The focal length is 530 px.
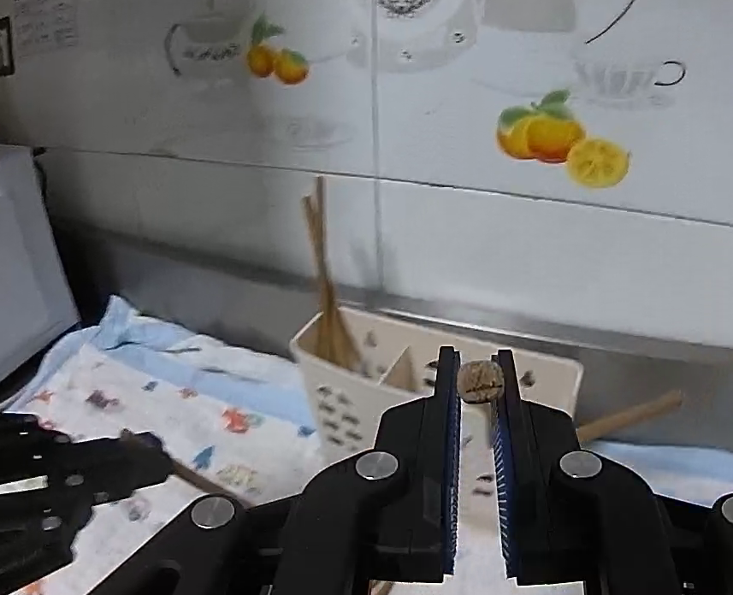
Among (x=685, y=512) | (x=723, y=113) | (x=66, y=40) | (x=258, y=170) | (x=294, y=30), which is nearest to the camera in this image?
(x=685, y=512)

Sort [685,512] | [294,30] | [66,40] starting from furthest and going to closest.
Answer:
[66,40] > [294,30] > [685,512]

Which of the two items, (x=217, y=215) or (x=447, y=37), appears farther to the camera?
(x=217, y=215)

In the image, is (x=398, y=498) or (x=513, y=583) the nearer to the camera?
(x=398, y=498)

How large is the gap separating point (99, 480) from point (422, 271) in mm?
324

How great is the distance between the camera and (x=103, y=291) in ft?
2.18

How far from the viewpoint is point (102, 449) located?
21.0 cm

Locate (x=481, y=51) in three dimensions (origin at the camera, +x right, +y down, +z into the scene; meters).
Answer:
(0.077, -0.173, 0.336)

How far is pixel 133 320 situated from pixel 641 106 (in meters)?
0.60

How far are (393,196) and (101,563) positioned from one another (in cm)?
40.4

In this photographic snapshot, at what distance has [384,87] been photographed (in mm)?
382

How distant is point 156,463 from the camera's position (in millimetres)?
216

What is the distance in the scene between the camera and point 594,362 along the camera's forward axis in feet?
1.31

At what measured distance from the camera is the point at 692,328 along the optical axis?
1.213 feet

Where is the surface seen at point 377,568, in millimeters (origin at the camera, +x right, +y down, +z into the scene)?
(0, 41, 72)

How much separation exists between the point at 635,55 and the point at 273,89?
295 millimetres

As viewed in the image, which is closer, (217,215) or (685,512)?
(685,512)

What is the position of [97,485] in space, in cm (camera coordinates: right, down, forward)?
(-11.6, 8.1, 19.2)

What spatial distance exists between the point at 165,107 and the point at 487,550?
0.50 meters

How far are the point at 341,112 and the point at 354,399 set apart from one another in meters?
0.23

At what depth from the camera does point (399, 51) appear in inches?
14.28

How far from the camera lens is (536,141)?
0.35 metres

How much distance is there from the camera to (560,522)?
0.07 metres
